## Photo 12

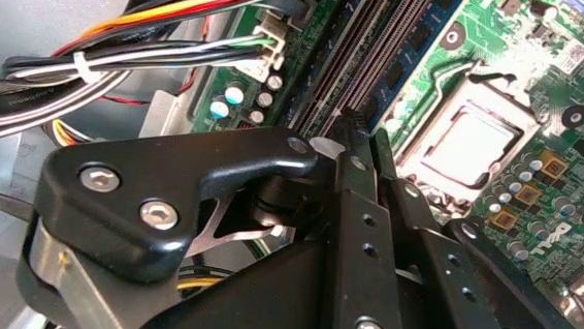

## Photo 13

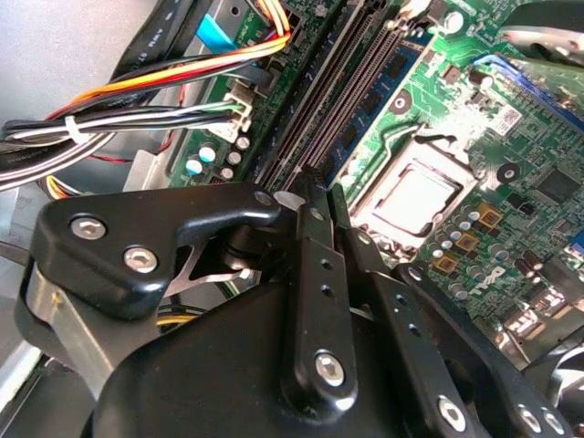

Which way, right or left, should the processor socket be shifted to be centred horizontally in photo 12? Left.
